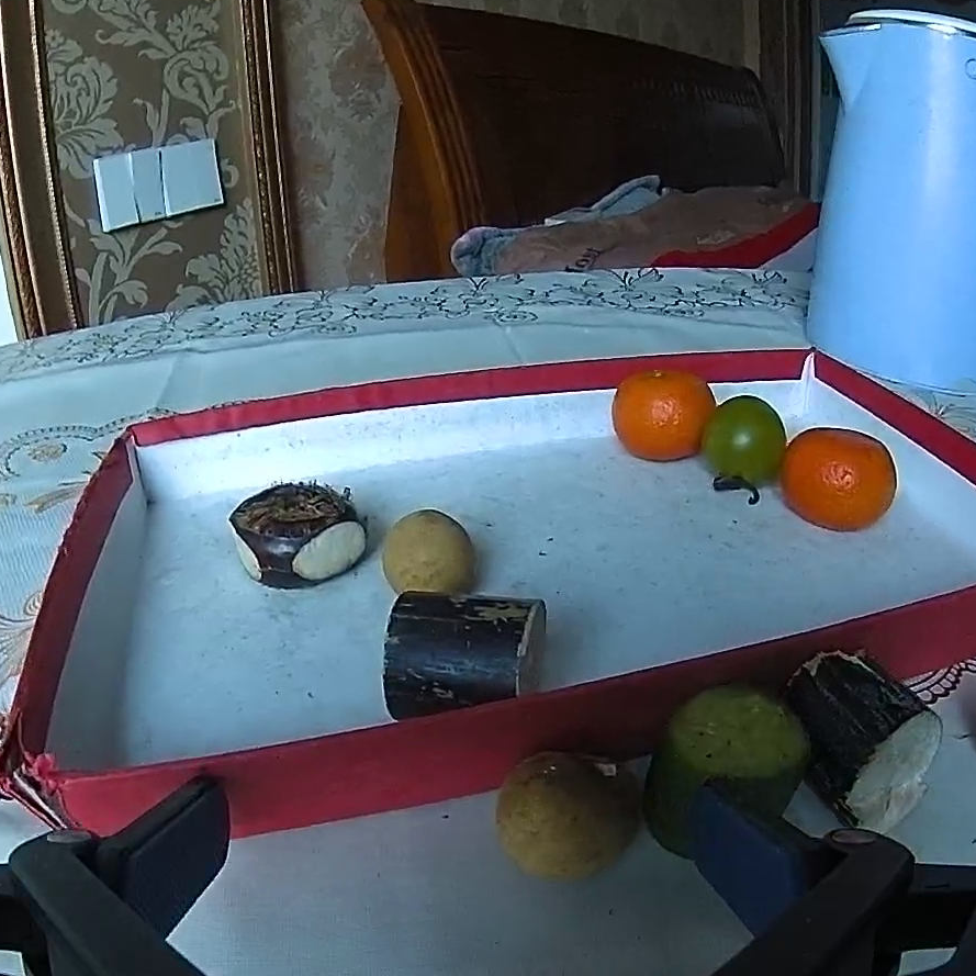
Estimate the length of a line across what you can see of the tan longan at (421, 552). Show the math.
Physical span ≈ 2.8 cm
Edge pixels: (381, 552), (475, 552)
Span in pixels = 475 - 381 = 94 px
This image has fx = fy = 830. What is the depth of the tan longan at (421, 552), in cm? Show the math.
Distance from the camera = focal length × physical span / span in pixels = 830 × 2.8 / 94 = 24.7 cm
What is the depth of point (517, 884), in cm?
16.8
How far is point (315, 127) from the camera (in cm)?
107.1
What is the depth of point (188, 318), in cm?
58.6
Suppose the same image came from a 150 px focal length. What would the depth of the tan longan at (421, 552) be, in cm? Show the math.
Distance from the camera = focal length × physical span / span in pixels = 150 × 2.8 / 94 = 4.5 cm
